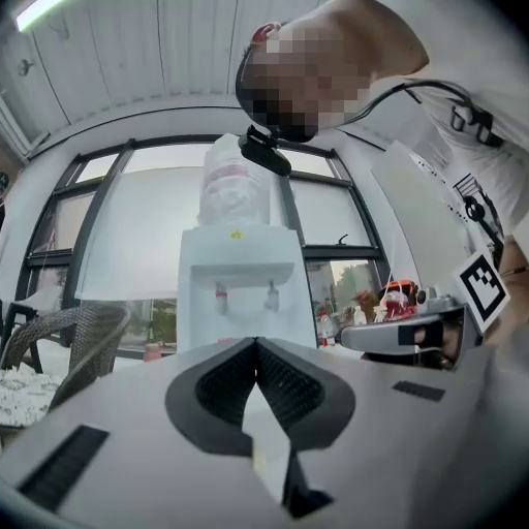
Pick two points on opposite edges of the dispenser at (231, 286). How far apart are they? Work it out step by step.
Physical size ≈ 29.9 cm
Opposite edges: (178, 289), (307, 283)
Size in pixels = sqrt((307 - 178)^2 + (289 - 283)^2) = 129 px
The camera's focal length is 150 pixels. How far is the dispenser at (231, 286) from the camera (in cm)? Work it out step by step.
Depth = focal length * physical size / size in pixels = 150 * 29.9 / 129 = 34.8 cm
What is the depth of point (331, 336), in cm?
74.5
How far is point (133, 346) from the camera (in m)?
0.761
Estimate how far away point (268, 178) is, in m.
0.579
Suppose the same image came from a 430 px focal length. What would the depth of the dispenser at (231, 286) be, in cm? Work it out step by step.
Depth = focal length * physical size / size in pixels = 430 * 29.9 / 129 = 99.7 cm
